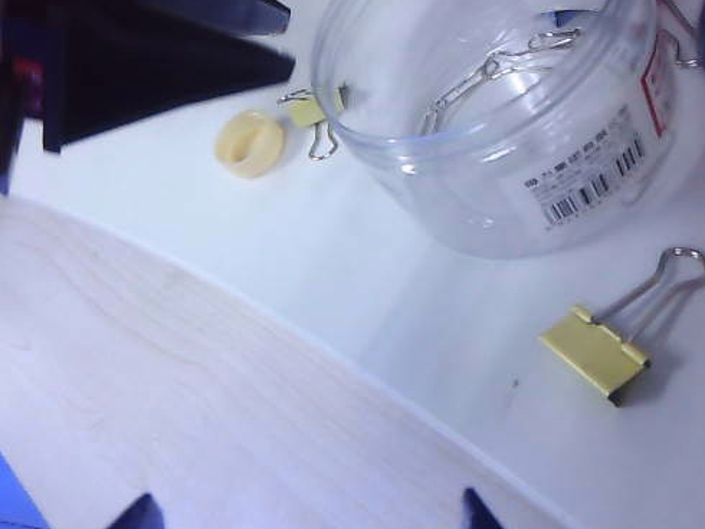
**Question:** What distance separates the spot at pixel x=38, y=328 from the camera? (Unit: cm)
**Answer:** About 45.1 centimetres from the camera.

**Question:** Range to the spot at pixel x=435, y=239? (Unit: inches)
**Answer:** Roughly 9.2 inches from the viewpoint.

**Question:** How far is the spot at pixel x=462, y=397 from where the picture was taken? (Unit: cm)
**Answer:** Somewhere near 20.3 centimetres.

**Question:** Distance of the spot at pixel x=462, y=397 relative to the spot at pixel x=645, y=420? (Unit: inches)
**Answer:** It comes to 2.1 inches.

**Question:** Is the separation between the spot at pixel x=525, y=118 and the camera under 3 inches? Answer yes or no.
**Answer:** no

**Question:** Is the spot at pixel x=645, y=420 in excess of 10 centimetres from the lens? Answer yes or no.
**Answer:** yes

